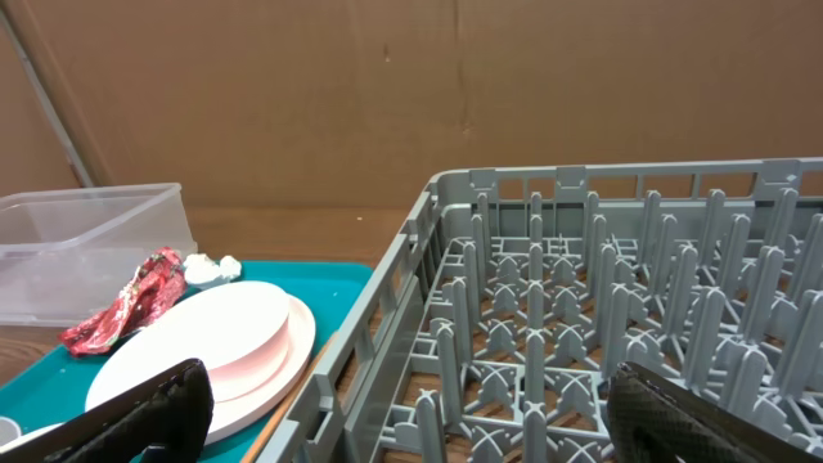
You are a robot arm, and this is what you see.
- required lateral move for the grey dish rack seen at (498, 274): right
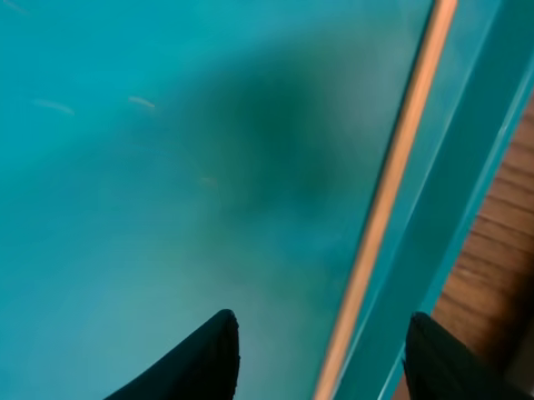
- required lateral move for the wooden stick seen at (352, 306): right
